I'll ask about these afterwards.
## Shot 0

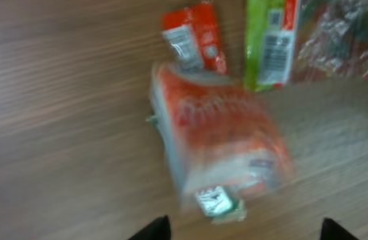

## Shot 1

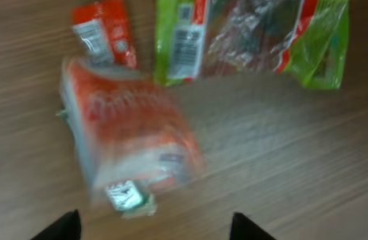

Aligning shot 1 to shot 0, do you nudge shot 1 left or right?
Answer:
Right
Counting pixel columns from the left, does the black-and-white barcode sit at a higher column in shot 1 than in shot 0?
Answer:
No
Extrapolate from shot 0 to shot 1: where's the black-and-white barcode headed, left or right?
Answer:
Left
